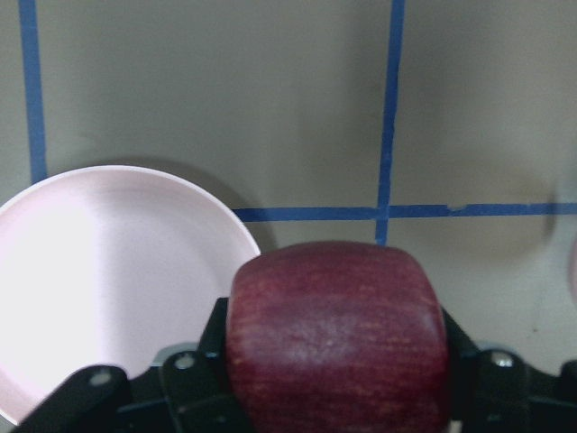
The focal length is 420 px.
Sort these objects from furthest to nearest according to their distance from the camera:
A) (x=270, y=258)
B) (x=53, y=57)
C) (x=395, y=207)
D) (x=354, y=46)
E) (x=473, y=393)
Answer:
(x=395, y=207) > (x=354, y=46) > (x=53, y=57) > (x=270, y=258) > (x=473, y=393)

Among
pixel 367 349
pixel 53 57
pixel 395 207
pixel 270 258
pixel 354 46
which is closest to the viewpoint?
pixel 367 349

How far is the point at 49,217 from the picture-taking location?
0.269m

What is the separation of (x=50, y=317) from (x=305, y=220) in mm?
188

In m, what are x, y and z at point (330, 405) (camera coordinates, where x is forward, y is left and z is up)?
(0.118, -0.010, -0.054)

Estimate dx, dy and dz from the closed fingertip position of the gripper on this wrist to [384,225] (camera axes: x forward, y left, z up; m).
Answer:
(0.167, -0.057, 0.030)

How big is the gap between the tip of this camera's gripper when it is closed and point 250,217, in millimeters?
157

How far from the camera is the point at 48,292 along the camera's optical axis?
283mm

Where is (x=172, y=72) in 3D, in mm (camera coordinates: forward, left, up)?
(278, 81, 94)

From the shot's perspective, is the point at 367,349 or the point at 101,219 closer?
the point at 367,349

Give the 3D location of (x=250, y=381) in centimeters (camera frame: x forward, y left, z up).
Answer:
(12.1, 1.3, -4.8)

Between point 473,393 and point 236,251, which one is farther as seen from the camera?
point 236,251

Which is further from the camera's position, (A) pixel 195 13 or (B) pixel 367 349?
(A) pixel 195 13

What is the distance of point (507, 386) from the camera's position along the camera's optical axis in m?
0.096

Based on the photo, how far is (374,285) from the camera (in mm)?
136

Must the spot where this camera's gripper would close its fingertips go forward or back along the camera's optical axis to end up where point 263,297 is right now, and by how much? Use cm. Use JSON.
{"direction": "back", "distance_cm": 1.9}

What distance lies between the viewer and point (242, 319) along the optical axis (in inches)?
5.41

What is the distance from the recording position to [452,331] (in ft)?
0.407

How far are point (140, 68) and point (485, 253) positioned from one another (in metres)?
0.296

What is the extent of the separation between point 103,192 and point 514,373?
25.2 cm

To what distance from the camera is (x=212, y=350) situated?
11.7cm

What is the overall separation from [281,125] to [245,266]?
0.524 ft

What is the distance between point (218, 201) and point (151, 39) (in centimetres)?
11.4

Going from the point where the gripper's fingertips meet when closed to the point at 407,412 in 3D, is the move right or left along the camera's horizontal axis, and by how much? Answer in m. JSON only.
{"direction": "right", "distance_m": 0.020}

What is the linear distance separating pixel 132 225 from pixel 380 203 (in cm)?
17.9

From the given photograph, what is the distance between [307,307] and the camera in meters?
0.131

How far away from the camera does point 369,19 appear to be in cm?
29.5
